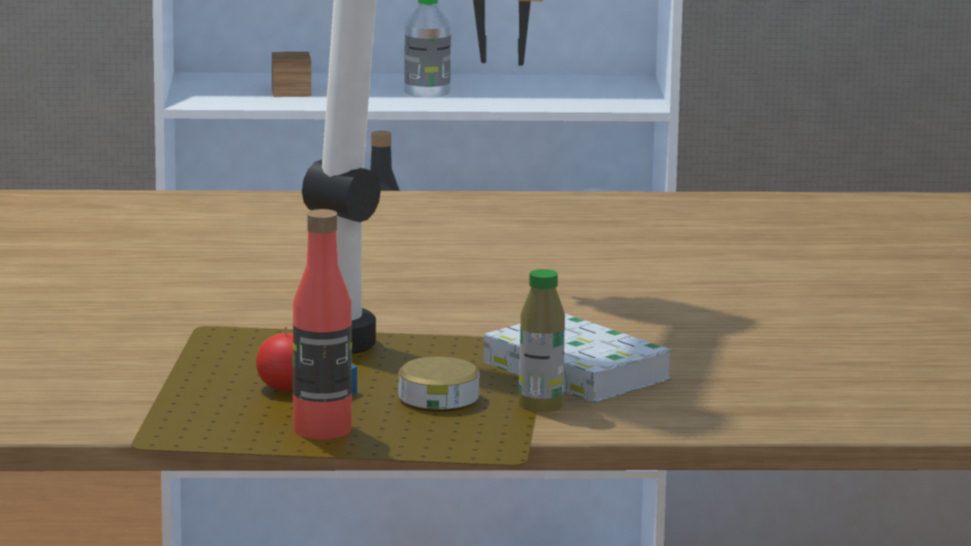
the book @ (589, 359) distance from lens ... 327 cm
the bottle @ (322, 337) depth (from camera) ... 309 cm
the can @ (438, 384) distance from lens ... 319 cm
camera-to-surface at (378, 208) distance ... 395 cm
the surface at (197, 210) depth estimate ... 392 cm
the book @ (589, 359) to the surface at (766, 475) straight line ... 176 cm
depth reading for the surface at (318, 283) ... 308 cm
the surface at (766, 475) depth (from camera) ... 499 cm
